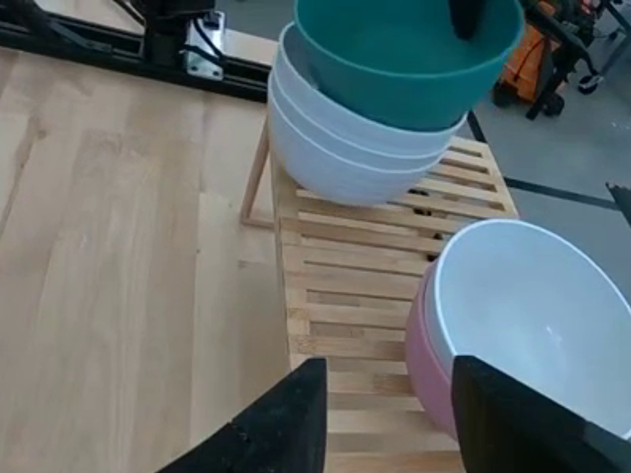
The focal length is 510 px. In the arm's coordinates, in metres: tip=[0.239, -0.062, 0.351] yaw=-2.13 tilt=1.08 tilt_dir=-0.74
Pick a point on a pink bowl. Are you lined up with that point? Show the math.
Pink bowl: at (428, 378)
Going straight down, the gripper lands: below the picture
Error right in the picture ≈ 0.090 m
Error up in the picture ≈ 0.090 m
Picture right, in the arm's axes = (cos(yaw), sin(yaw)) = (cos(-2.13), sin(-2.13)) = (-0.531, -0.848)
Picture up, in the arm's axes = (-sin(yaw), cos(yaw)) = (0.848, -0.531)
Move = error right × picture right + error up × picture up = 0.090 × (-0.531, -0.848) + 0.090 × (0.848, -0.531) = (0.029, -0.124) m
Target = tip + move = (0.239, -0.062) + (0.029, -0.124) = (0.268, -0.186) m
Length of the move = √(0.029² + (-0.124)²) = 0.127 m
Lined up (within 0.02 m)? 0.127 ≥ 0.02, so no
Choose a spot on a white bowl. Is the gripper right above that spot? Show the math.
White bowl: at (528, 310)
Going straight down, the gripper lands: below the picture
Error right in the picture ≈ 0.174 m
Error up in the picture ≈ 0.159 m
Picture right, in the arm's axes = (cos(yaw), sin(yaw)) = (cos(-2.13), sin(-2.13)) = (-0.531, -0.848)
Picture up, in the arm's axes = (-sin(yaw), cos(yaw)) = (0.848, -0.531)
Move = error right × picture right + error up × picture up = 0.174 × (-0.531, -0.848) + 0.159 × (0.848, -0.531) = (0.042, -0.232) m
Target = tip + move = (0.239, -0.062) + (0.042, -0.232) = (0.281, -0.294) m
Length of the move = √(0.042² + (-0.232)²) = 0.236 m
Lined up (within 0.02 m)? 0.236 ≥ 0.02, so no
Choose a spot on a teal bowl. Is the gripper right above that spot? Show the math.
Teal bowl: at (401, 37)
Going straight down, the gripper lands: below the picture
Error right in the picture ≈ 0.065 m
Error up in the picture ≈ 0.350 m
Picture right, in the arm's axes = (cos(yaw), sin(yaw)) = (cos(-2.13), sin(-2.13)) = (-0.531, -0.848)
Picture up, in the arm's axes = (-sin(yaw), cos(yaw)) = (0.848, -0.531)
Move = error right × picture right + error up × picture up = 0.065 × (-0.531, -0.848) + 0.350 × (0.848, -0.531) = (0.262, -0.241) m
Target = tip + move = (0.239, -0.062) + (0.262, -0.241) = (0.501, -0.303) m
Length of the move = √(0.262² + (-0.241)²) = 0.356 m
Lined up (within 0.02 m)? 0.356 ≥ 0.02, so no
